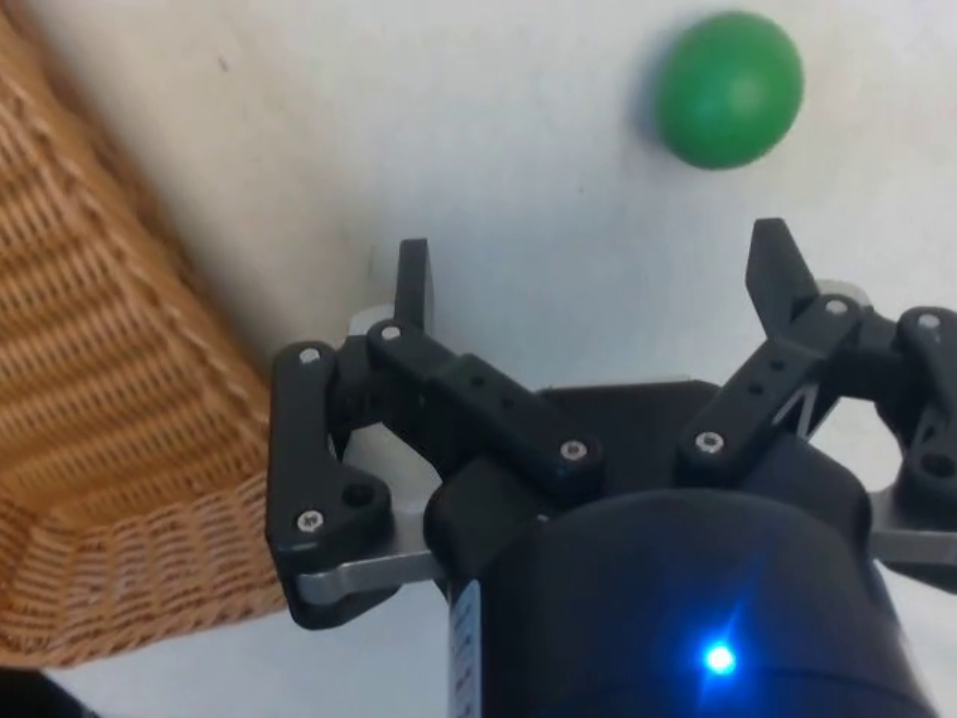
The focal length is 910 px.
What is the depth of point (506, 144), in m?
0.306
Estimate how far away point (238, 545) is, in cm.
39.1
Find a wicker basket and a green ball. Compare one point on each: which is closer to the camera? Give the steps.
Wicker basket: pixel (135, 404), depth ≈ 36.5 cm
Green ball: pixel (733, 78), depth ≈ 24.8 cm
Depths: 24.8 < 36.5
Closer to the camera: green ball
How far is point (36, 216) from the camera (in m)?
0.312
